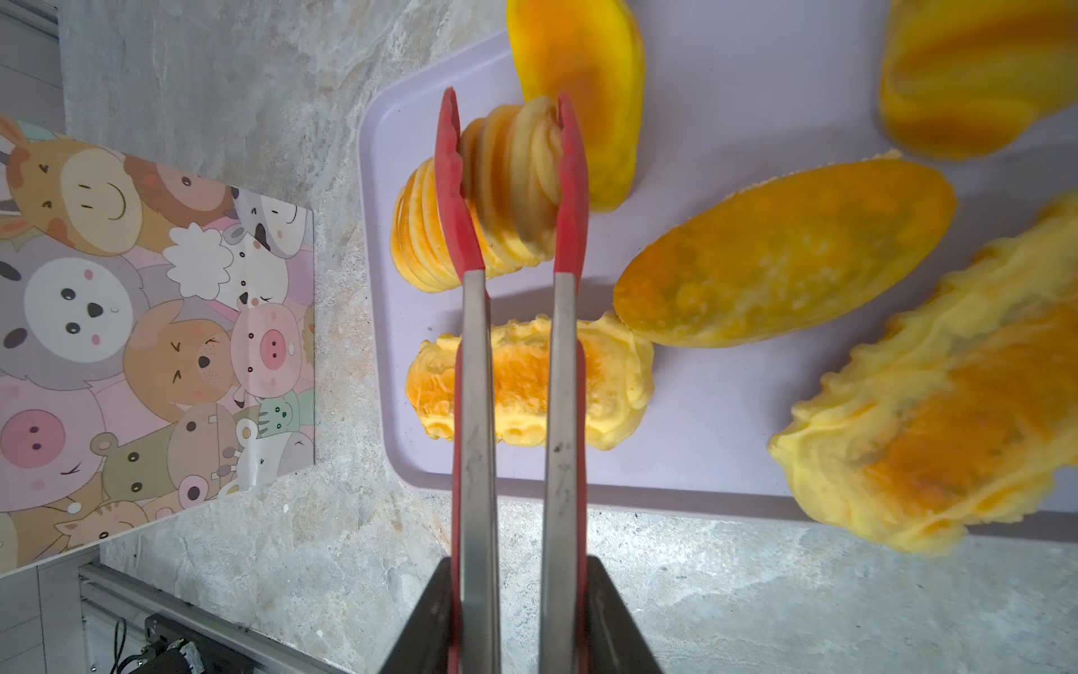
> Between the ridged loaf at pixel x=512, y=192 and the oval bun at pixel x=781, y=256, what's the distance?
roughly 10.3 cm
> Verify: width of the oval bun at pixel x=781, y=256 > 3 cm? True or false?
true
> I want to know how far the large crusty loaf at pixel x=944, y=408 is from the camera.
roughly 13.2 cm
> Give the depth of the oval bun at pixel x=781, y=256 relative to the camera.
roughly 14.1 cm
> Find the distance between the ridged loaf at pixel x=512, y=192 and the camera.
roughly 12.7 cm
